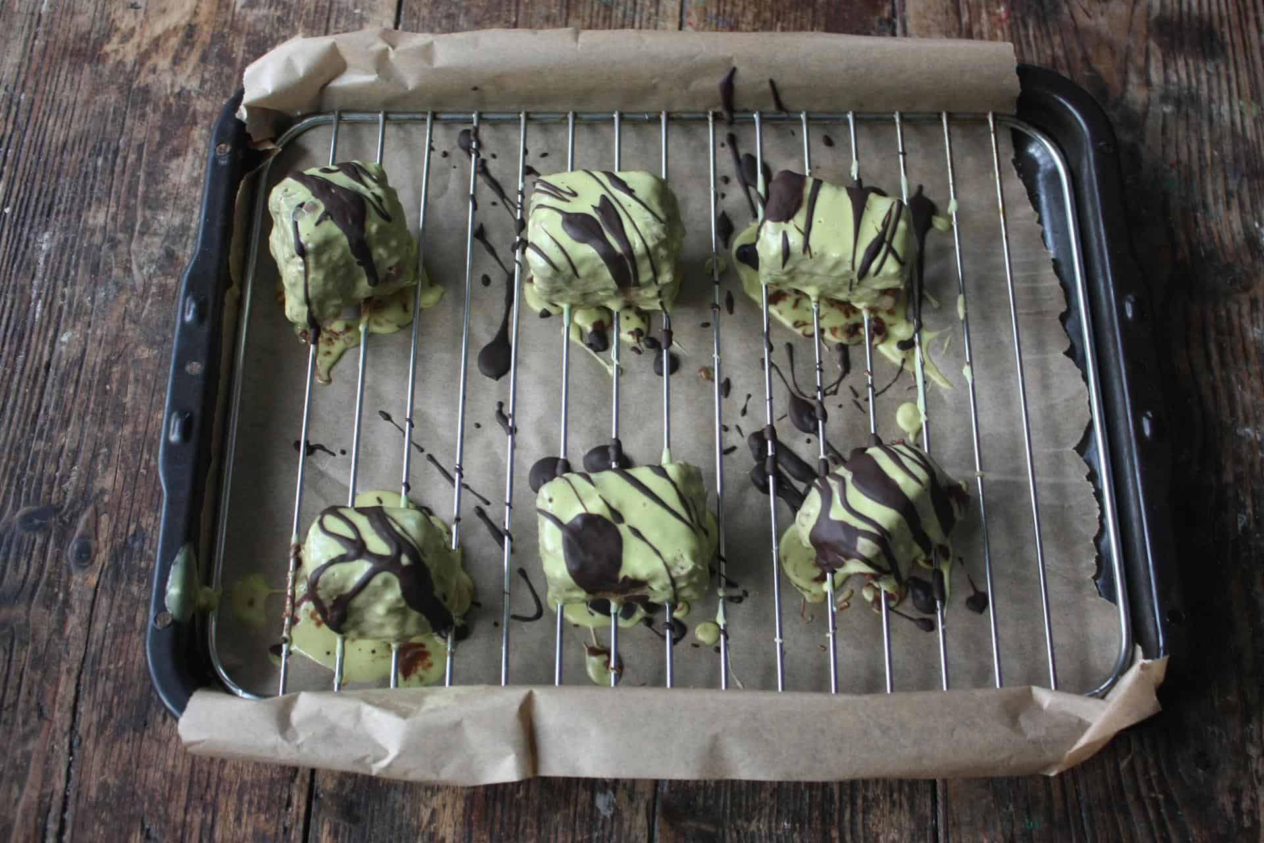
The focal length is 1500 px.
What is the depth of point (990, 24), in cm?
61.7
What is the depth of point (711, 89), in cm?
58.4
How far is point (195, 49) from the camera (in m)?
0.613
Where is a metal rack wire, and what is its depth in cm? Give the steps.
Location: (715, 383)
Opposite edges: (241, 345), (1101, 421)
Size in the image = sqrt((1101 - 241)^2 + (421 - 345)^2) = 863 px
Real size: about 33.8 cm
Distance from the camera = focal length * real size / size in the image = 1500 * 33.8 / 863 = 58.7 cm
